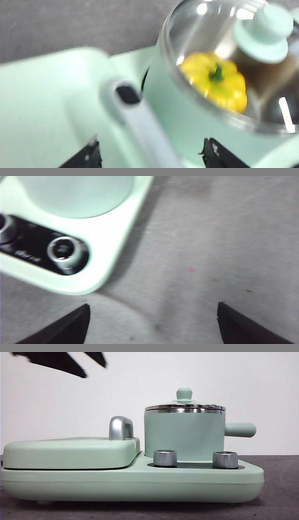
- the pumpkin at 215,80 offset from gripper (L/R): 5.9 centimetres right
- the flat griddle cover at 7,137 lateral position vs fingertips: 11.0 centimetres left
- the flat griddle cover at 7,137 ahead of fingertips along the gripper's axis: 9.4 centimetres
